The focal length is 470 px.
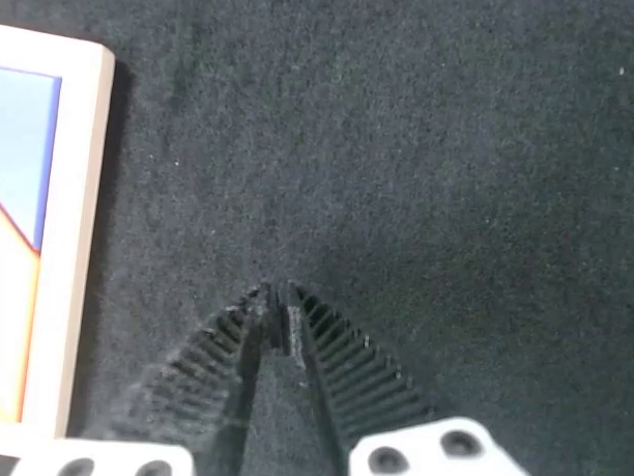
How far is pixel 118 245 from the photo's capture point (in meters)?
0.14

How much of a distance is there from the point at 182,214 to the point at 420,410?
0.291 feet

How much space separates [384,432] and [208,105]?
0.10 m

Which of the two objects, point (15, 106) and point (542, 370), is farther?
point (542, 370)

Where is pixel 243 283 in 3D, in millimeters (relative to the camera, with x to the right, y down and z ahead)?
(-22, 14, 143)

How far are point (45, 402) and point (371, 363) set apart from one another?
3.85 inches

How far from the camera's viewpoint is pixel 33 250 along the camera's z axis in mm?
130

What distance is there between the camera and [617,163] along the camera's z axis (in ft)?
0.47

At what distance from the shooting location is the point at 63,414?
0.457ft

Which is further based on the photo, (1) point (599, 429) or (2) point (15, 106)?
(1) point (599, 429)

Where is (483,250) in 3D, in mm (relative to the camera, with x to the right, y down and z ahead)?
(51, 4, 144)

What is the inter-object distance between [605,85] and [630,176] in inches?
1.12

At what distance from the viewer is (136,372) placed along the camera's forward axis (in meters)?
0.14

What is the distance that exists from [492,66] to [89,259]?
0.13 metres

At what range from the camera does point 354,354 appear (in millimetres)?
102

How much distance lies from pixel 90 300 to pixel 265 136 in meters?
0.07

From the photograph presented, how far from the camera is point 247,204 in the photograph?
5.56 inches

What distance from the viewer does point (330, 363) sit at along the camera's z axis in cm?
10.0

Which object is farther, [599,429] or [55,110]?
[599,429]

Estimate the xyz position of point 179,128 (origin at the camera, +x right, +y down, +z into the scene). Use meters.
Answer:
(-0.041, -0.032, 0.139)

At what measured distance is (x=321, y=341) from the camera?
10.7 cm
